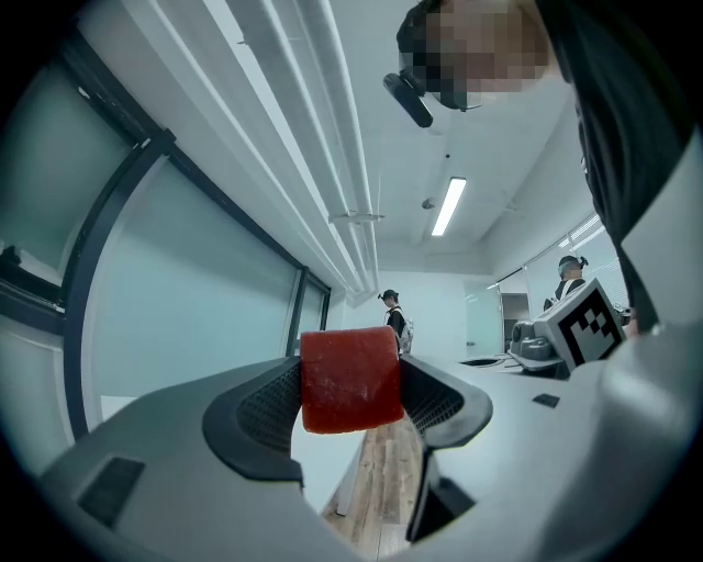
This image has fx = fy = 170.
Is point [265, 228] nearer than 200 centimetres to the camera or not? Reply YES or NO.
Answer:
YES
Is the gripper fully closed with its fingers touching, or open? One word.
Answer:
Open
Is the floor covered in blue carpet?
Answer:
No, the floor has a wood-plank look.
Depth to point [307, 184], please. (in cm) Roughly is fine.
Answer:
The camera depth at point [307, 184] is 96 centimetres.
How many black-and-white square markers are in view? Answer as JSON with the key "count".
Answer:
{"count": 1}
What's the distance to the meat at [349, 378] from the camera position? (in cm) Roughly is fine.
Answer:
The z-distance from the camera to the meat at [349, 378] is 10 centimetres.
